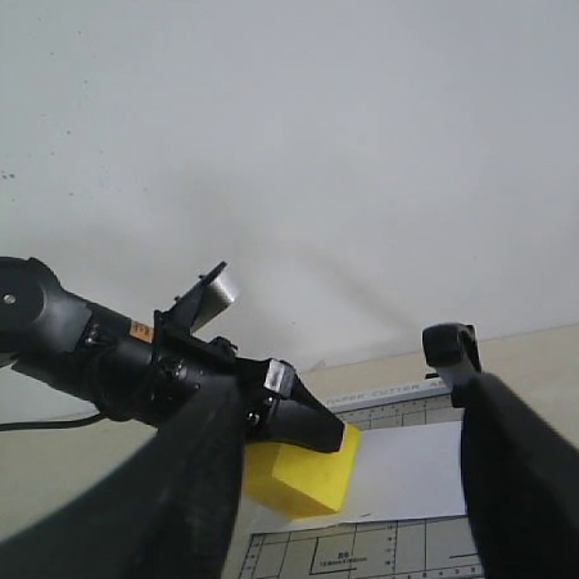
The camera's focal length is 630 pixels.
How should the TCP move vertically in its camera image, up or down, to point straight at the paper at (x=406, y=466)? The answer is down.
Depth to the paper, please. 504 millimeters or so.
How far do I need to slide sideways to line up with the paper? I'd say 45 millimeters right.
